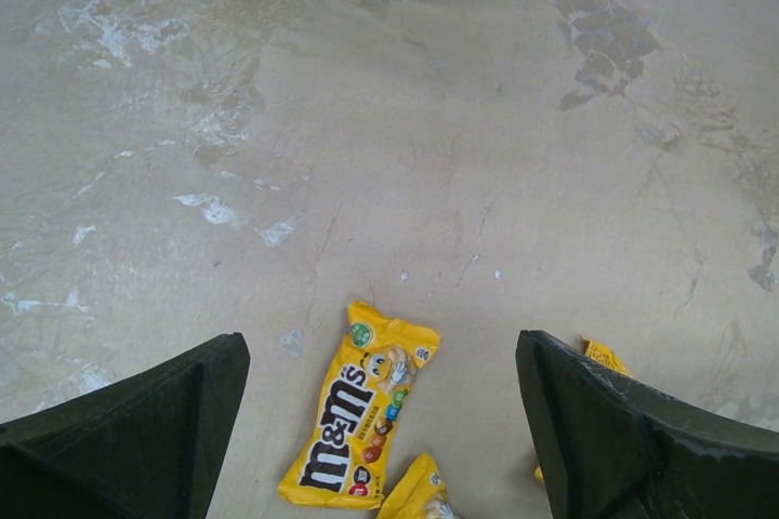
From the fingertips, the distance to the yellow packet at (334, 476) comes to 171 millimeters.
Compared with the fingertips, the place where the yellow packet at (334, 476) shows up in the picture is lower.
